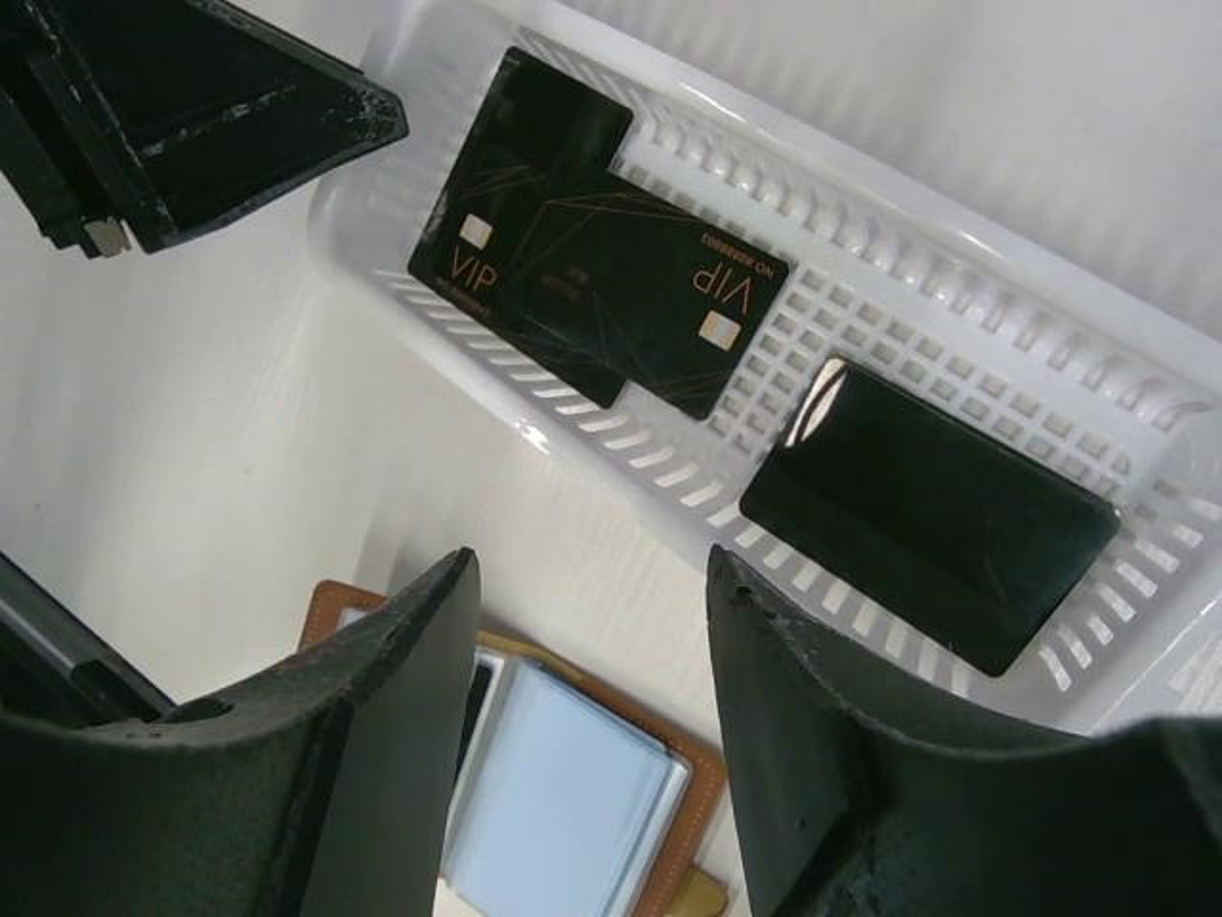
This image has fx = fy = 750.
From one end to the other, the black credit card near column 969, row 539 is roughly 8.5cm.
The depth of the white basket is 21.0cm.
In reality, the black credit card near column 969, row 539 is 5.4cm wide.
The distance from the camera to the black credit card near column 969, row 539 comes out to 20.1cm.
